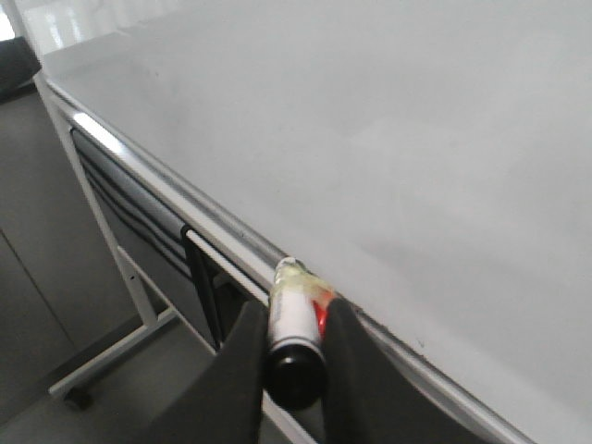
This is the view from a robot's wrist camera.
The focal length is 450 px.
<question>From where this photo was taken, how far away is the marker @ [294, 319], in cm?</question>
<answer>10.2 centimeters.</answer>
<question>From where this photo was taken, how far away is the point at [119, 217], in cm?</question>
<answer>80.9 centimeters.</answer>
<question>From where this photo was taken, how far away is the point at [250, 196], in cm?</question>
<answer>39.3 centimeters.</answer>
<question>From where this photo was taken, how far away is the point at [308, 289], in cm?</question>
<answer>12.3 centimeters.</answer>
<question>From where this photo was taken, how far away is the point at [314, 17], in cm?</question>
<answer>23.4 centimeters.</answer>
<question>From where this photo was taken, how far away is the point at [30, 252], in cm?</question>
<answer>97.5 centimeters.</answer>
